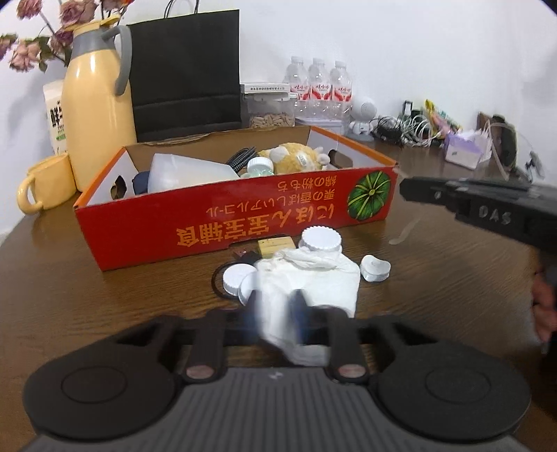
**Question:** From the camera, how far is pixel (x=465, y=51)?
**Answer:** Approx. 652 mm

**Question:** Depth of the yellow thermos located at (x=99, y=114) from the viewer?
**Answer:** Approx. 319 mm

**Question:** Estimate depth: the brown table located at (x=452, y=278).
**Answer:** Approx. 210 mm

**Question:** Does the camera see the red cardboard box located at (x=226, y=222) from a shorter distance than pixel (x=95, y=149)?
**Answer:** Yes

**Question:** depth of the black paper bag located at (x=184, y=73)
**Answer:** Approx. 447 mm

